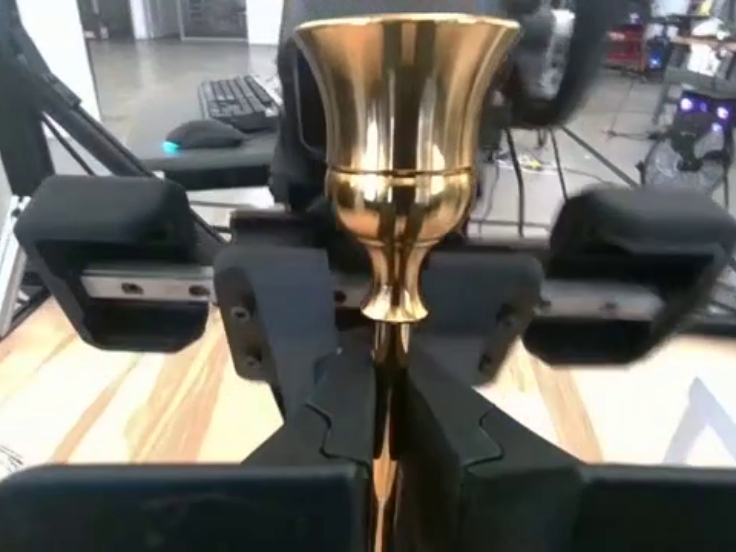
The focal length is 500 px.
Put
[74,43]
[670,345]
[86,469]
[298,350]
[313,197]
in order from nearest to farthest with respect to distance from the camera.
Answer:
[86,469], [298,350], [313,197], [670,345], [74,43]

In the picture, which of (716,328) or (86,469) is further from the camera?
(716,328)

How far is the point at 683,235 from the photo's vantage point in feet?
0.412

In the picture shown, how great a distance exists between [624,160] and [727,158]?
1.946ft

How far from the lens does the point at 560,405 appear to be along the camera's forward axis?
1.380 feet

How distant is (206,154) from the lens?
0.765m

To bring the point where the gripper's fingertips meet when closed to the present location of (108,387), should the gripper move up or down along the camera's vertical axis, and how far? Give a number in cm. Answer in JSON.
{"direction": "down", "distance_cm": 7.4}

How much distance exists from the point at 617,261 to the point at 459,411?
0.300 feet

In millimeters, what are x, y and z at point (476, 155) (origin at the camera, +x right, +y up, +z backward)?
(19, 21, -90)

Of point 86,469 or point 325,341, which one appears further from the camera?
point 325,341

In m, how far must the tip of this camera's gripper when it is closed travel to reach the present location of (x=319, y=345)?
0.019

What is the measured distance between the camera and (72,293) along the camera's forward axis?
0.465 ft

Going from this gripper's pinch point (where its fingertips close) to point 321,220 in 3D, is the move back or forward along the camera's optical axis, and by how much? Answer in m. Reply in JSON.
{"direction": "forward", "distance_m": 0.031}

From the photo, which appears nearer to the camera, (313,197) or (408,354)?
(408,354)

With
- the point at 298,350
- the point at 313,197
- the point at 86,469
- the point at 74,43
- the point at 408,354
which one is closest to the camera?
the point at 86,469

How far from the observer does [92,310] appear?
0.154m

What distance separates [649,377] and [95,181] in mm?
473

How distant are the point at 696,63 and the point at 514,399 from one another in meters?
4.501

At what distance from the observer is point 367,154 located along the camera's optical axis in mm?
82

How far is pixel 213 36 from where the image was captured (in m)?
4.229

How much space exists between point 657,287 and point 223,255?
119mm

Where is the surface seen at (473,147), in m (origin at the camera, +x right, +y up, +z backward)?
(0.018, 0.022, -0.087)

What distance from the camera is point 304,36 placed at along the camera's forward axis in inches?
3.12

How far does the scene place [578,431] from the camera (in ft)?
1.297

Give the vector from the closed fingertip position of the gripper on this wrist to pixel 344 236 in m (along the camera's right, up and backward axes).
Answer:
(-0.010, 0.030, -0.031)

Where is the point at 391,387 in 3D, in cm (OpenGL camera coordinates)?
(0.4, -2.0, -9.0)

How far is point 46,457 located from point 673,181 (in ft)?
10.968
